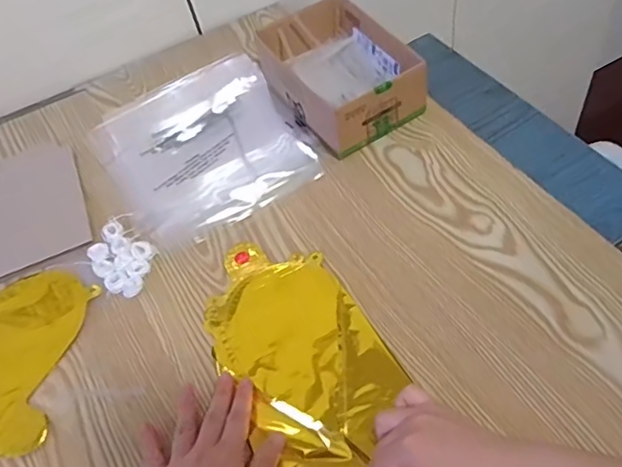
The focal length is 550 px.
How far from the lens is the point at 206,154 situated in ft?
2.175

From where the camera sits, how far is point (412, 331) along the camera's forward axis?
18.89 inches

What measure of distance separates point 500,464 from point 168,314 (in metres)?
0.328

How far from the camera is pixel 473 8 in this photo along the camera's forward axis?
1.409 meters

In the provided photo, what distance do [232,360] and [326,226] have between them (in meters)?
0.169

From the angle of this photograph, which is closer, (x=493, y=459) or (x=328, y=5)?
(x=493, y=459)

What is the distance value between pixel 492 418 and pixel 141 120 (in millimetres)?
543

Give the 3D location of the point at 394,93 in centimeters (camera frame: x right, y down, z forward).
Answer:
(9.2, -15.1, 59.9)

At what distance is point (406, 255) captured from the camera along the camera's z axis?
0.532m

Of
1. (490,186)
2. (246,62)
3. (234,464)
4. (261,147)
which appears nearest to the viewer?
(234,464)

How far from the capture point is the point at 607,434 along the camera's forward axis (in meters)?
0.400

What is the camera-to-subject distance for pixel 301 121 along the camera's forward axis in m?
0.676

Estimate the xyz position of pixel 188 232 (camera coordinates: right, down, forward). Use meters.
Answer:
(-0.127, 0.000, 0.589)

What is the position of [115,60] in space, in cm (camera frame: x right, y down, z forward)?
(-27.2, -24.1, 80.9)

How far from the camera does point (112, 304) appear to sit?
1.787 ft

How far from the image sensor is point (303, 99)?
24.65 inches

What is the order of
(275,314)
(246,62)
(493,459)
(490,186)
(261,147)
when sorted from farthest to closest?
(246,62) > (261,147) > (490,186) > (275,314) > (493,459)

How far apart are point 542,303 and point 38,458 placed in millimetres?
453

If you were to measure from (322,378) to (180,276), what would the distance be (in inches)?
7.30

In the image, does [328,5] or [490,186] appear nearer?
[490,186]

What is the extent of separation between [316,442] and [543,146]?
43.4 cm

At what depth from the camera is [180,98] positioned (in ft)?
2.406

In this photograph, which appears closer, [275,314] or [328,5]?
[275,314]
